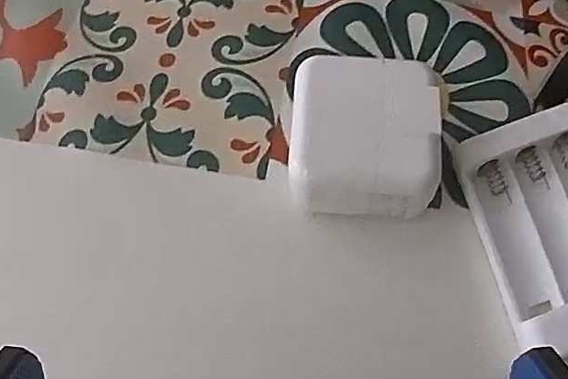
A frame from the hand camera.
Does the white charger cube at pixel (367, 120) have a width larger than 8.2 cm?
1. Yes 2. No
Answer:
2. No
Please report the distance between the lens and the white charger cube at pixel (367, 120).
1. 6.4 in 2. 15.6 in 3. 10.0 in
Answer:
1. 6.4 in
